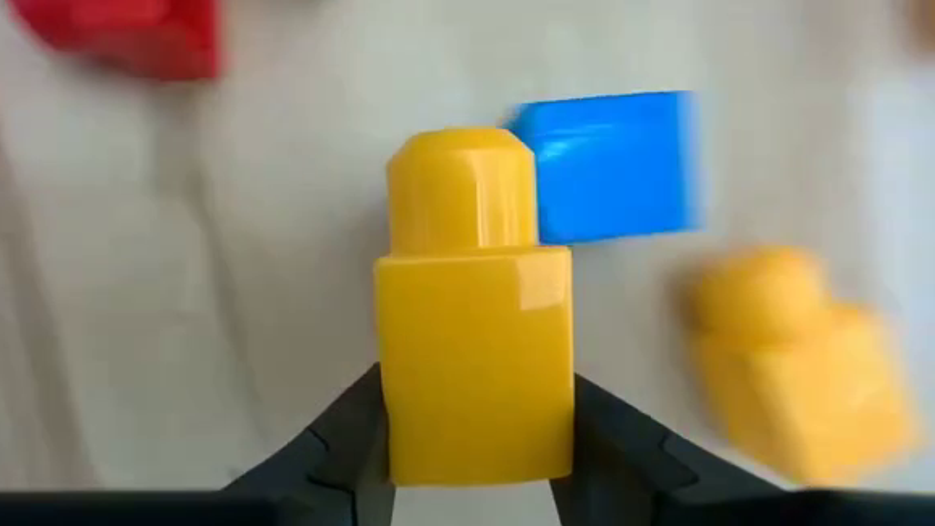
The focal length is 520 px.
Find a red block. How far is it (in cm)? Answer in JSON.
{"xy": [150, 37], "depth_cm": 10.7}
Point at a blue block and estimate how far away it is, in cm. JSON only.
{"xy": [606, 142], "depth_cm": 11.5}
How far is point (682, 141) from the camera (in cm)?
11.7
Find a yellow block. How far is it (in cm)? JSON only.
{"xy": [473, 288], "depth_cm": 8.1}
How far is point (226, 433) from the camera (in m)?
0.14
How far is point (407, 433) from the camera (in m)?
0.08
